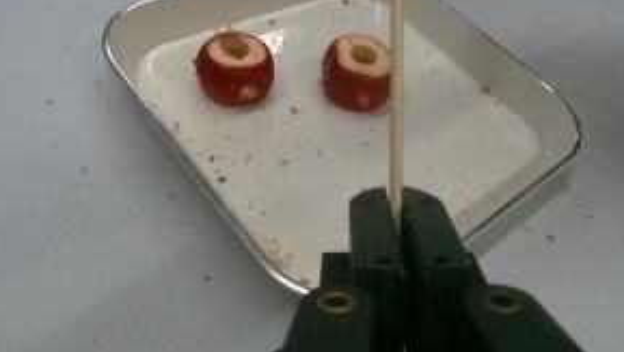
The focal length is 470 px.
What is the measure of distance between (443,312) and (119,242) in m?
0.110

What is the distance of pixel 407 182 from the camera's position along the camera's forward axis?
174 millimetres

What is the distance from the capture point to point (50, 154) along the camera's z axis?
0.535ft

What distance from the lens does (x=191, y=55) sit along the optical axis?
20.0 centimetres

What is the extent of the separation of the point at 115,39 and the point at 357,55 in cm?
9.2

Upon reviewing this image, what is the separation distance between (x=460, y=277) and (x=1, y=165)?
153 mm

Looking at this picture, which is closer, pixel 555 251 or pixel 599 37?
pixel 555 251

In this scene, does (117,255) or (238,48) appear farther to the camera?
(238,48)

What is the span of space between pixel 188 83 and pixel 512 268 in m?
0.141

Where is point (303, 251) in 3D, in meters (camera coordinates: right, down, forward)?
(-0.003, 0.024, 0.150)

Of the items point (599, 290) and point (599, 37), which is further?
point (599, 37)

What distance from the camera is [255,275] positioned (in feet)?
0.480

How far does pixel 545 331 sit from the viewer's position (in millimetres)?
59

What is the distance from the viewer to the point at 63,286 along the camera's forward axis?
5.36 inches

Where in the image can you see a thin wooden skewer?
(396, 72)

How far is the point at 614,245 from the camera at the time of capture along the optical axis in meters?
0.174

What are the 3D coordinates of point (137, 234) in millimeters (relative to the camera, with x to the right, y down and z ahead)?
(-55, 18, 149)

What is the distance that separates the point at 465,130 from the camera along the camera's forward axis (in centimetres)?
19.7
